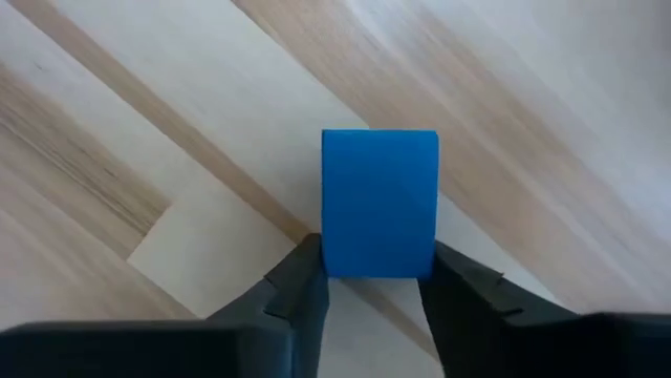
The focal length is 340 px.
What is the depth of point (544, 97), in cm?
10.0
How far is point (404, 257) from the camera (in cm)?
8.5
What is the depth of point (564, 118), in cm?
10.1
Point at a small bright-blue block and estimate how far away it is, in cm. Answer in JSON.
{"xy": [379, 162], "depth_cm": 8.1}
